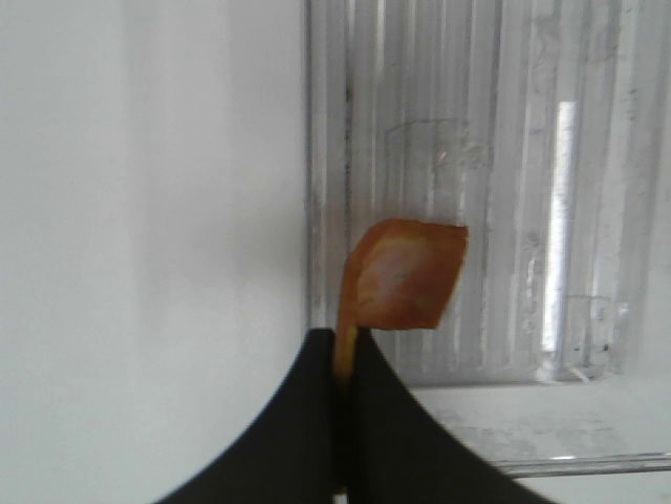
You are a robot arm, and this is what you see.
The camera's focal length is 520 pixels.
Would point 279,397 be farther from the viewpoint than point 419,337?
No.
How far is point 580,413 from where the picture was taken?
0.218 meters.
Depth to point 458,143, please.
0.198 meters.
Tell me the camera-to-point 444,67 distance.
0.193 meters.
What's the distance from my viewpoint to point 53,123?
0.187 meters.
